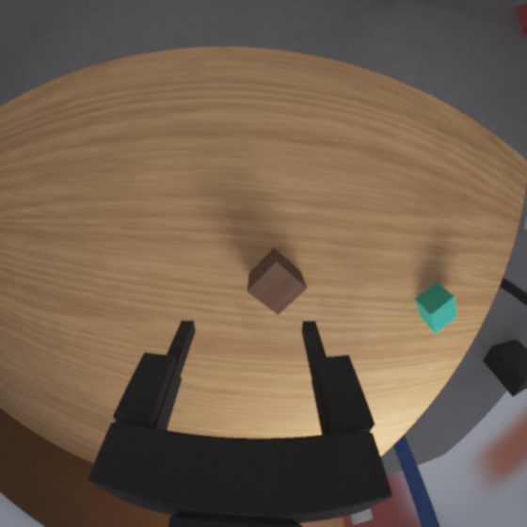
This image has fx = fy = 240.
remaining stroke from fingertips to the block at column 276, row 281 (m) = 0.047
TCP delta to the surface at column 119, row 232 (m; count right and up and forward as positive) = [-0.141, 0.049, 0.083]
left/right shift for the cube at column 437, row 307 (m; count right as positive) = 0.213
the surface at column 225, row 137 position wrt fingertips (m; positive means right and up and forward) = [-0.022, 0.133, 0.086]
